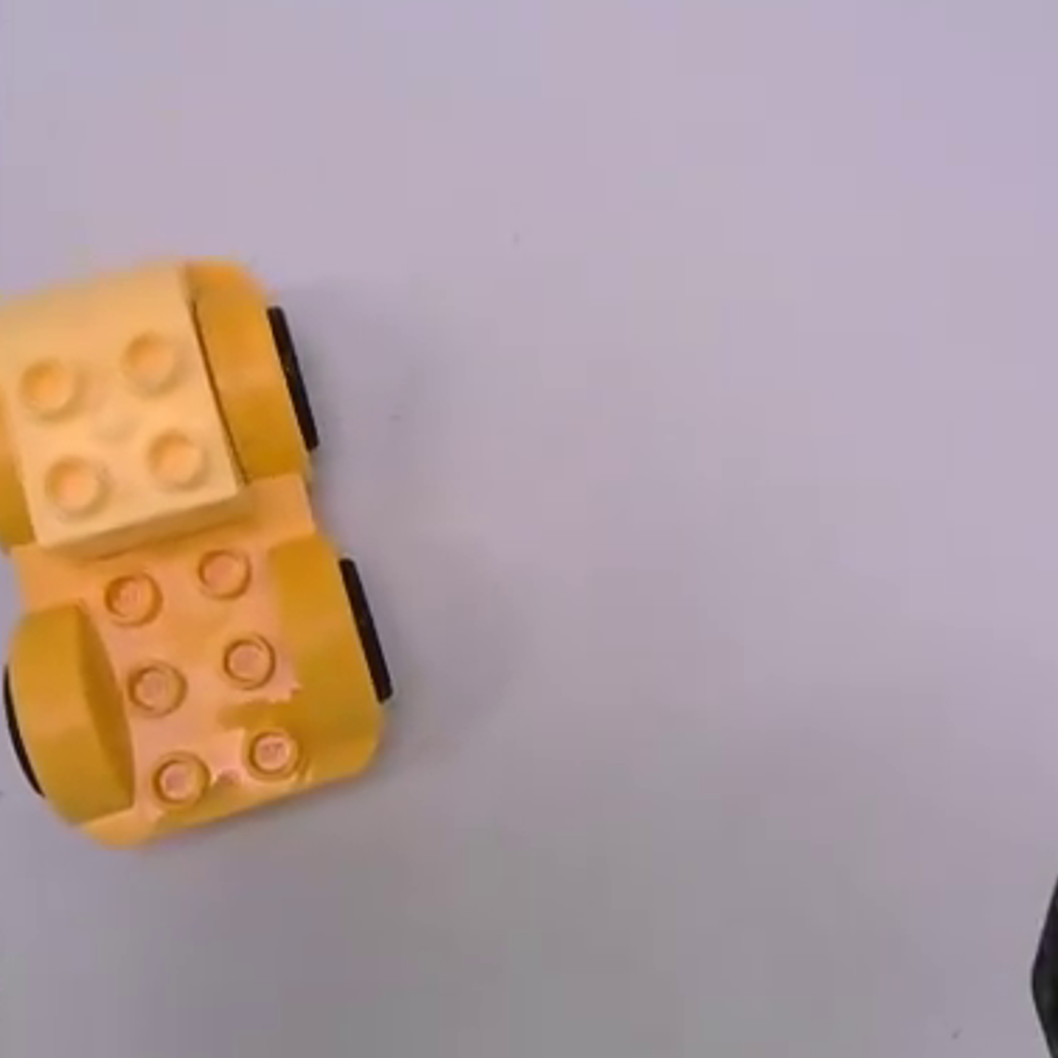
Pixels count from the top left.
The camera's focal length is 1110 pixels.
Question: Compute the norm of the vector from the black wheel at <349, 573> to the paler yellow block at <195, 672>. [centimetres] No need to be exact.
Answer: 3

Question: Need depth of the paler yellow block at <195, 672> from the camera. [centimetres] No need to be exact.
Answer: 19

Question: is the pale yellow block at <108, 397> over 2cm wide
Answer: yes

